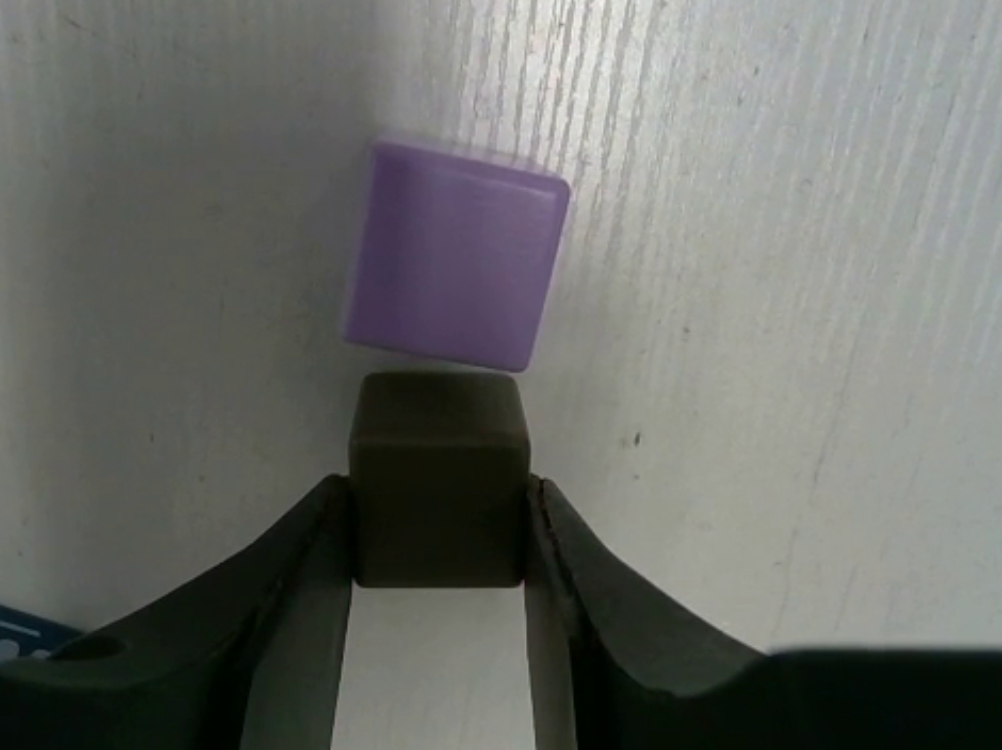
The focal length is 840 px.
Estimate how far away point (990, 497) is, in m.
0.18
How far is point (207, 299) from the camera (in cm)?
15.0
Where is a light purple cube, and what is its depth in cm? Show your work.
Location: (463, 233)
Endpoints: (435, 356), (474, 159)
Span in pixels = √((474 - 435)² + (356 - 159)²) = 201 px
True span ≈ 2.9 cm
Depth = focal length × true span / span in pixels = 840 × 2.9 / 201 = 12.1 cm
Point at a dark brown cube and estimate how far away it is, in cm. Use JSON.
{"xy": [440, 454], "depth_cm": 13.2}
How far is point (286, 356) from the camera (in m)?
0.15
